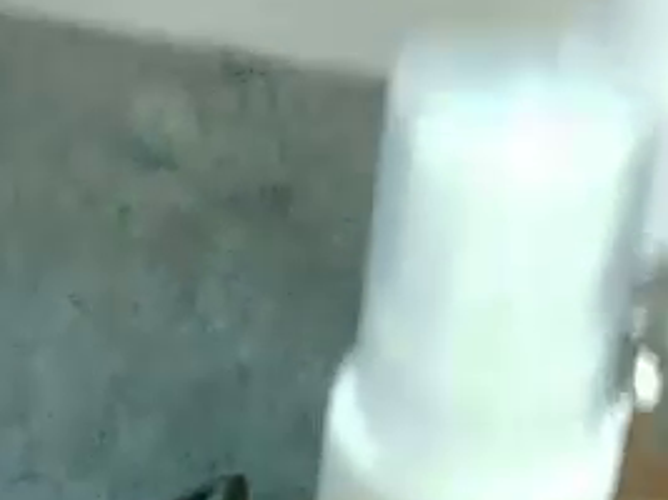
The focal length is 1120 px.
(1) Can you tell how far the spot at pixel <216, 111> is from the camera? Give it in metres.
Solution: Estimated at 0.329 metres.
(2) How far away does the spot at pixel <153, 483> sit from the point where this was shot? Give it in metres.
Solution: Roughly 0.235 metres from the viewpoint.
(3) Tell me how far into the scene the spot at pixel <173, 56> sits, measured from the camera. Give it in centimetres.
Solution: Maybe 35.1 centimetres.
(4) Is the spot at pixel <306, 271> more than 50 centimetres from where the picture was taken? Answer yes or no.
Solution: No.
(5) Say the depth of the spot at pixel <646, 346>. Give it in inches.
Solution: Approximately 5.1 inches.
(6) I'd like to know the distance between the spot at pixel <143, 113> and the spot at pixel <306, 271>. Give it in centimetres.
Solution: I get 8.5 centimetres.
